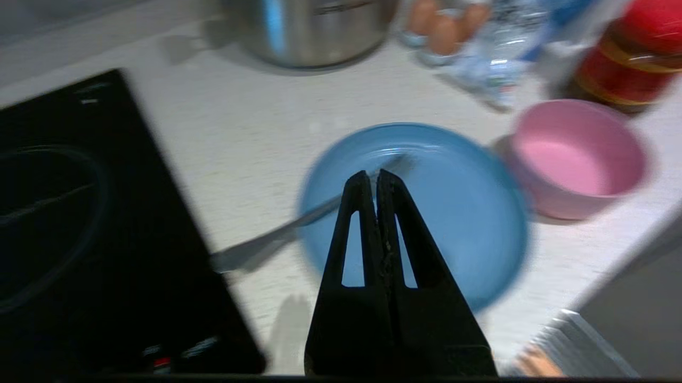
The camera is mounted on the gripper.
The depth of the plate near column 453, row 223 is 30.8 cm.
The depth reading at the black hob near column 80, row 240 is 31.0 cm.
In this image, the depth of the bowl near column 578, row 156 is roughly 34.1 cm.
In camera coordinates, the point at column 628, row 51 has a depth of 30.6 cm.
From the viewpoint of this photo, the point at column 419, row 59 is 43.4 cm away.
